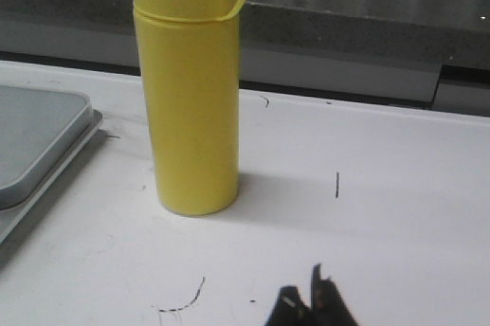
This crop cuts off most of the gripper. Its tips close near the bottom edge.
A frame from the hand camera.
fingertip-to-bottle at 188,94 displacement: 0.073 m left, then 0.027 m up, then 0.190 m forward
